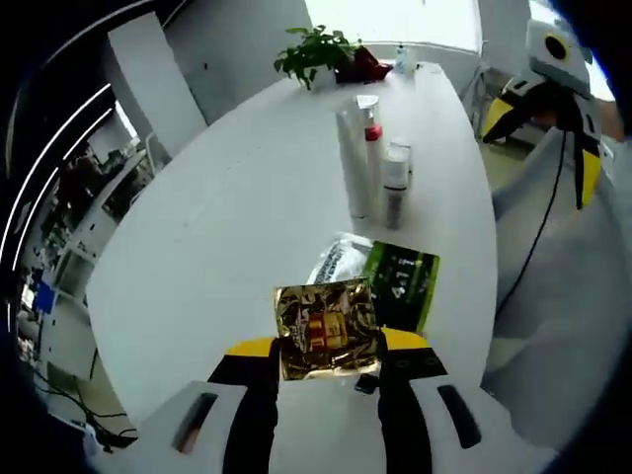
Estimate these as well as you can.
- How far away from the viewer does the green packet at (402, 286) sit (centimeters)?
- around 24.0 cm
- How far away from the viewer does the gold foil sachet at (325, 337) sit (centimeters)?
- around 11.1 cm
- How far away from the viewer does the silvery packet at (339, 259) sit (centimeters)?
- around 28.3 cm
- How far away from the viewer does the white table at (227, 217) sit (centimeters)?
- around 39.7 cm
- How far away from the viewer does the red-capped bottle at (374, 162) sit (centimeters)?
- around 25.0 cm
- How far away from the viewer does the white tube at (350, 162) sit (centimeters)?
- around 20.4 cm
